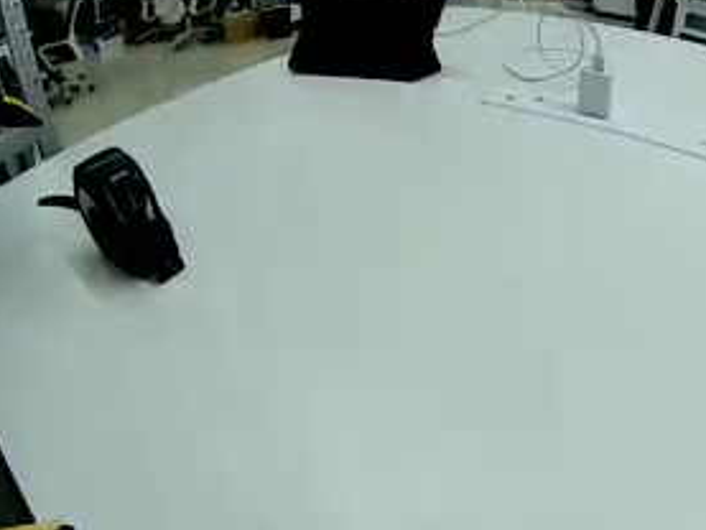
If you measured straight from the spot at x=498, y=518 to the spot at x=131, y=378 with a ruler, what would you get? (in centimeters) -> 22.0
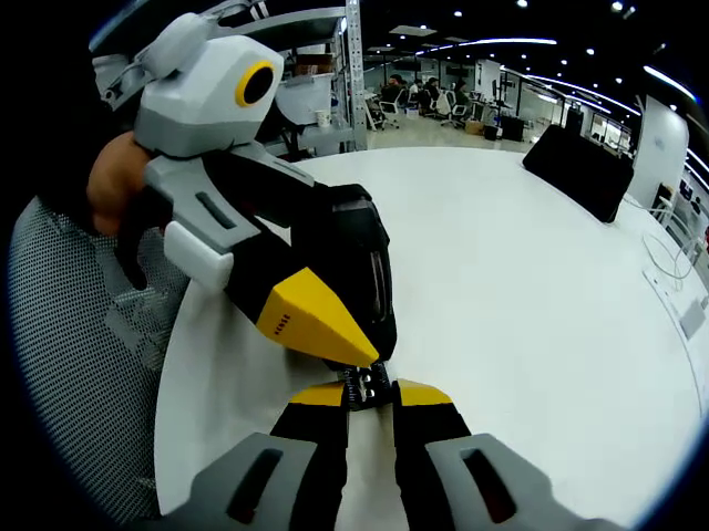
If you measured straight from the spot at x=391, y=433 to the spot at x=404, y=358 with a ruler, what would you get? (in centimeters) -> 4.6
